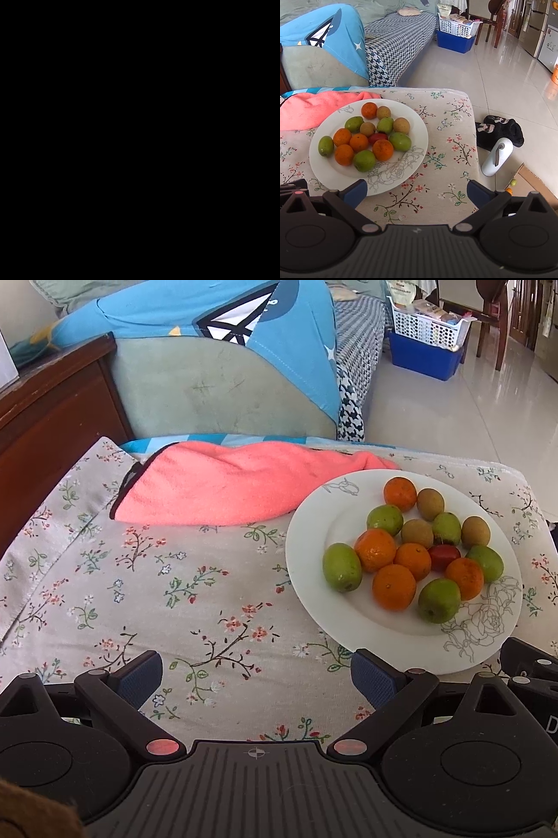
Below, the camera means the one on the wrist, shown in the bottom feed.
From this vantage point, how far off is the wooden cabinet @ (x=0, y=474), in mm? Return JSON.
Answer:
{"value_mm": 244}
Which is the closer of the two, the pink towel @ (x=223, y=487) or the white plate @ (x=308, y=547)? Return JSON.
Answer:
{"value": "white plate"}
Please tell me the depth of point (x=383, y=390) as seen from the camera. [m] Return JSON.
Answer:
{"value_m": 1.240}
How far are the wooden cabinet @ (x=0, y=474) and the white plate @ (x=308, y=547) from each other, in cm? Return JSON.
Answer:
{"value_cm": 33.9}
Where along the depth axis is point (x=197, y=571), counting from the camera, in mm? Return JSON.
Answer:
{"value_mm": 266}
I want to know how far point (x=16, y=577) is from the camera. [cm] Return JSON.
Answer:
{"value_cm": 26.0}
